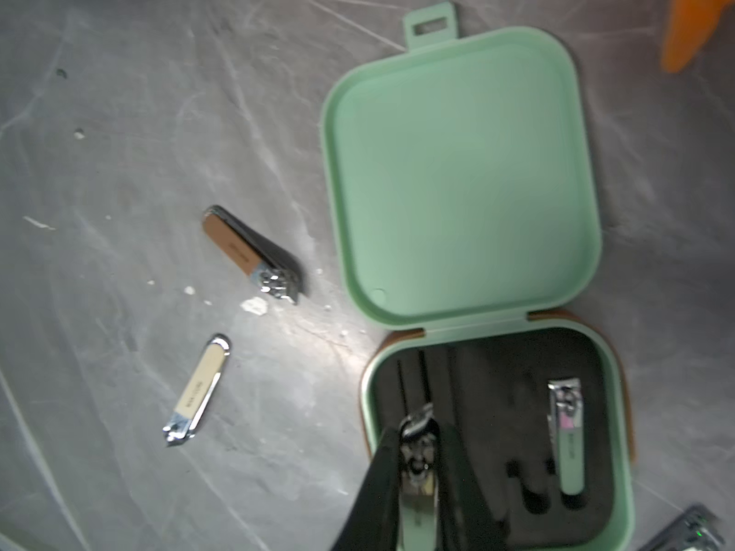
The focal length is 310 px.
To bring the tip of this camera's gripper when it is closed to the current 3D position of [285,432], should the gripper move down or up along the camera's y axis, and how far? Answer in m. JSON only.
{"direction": "down", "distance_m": 0.028}

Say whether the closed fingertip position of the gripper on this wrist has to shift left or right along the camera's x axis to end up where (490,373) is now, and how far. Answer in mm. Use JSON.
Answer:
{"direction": "right", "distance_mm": 43}

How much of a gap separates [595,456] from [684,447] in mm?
44

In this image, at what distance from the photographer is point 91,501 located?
20.5 cm

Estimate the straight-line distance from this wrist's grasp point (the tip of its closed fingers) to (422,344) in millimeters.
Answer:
46

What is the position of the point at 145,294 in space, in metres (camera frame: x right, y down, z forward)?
(-0.116, 0.009, 0.178)

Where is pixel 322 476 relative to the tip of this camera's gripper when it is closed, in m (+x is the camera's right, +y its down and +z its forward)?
(-0.035, 0.049, 0.073)

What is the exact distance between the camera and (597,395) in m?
0.122

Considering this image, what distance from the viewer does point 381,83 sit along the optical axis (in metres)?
0.137

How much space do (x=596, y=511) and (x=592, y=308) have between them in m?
0.085

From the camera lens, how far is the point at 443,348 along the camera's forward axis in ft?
0.437

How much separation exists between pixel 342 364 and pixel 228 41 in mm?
153

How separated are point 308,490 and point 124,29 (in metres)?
0.234

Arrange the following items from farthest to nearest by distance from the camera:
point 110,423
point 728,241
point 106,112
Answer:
point 110,423, point 106,112, point 728,241

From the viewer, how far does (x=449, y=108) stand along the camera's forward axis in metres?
0.131

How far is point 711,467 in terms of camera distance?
0.124 metres

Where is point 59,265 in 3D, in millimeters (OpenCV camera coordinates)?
(-165, -5, 188)

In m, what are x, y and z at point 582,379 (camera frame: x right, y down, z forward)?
(0.092, 0.042, 0.123)

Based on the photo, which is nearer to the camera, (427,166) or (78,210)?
(427,166)

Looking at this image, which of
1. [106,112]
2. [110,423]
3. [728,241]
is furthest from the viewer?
[110,423]

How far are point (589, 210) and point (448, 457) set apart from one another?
0.370ft

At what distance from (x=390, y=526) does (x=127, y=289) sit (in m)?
0.178

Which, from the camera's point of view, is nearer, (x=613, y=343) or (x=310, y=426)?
(x=613, y=343)

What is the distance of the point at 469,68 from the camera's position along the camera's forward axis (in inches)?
5.02

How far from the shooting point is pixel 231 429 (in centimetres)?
17.7

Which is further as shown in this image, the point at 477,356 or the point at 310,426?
the point at 310,426

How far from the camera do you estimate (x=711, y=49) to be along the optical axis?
0.106 meters
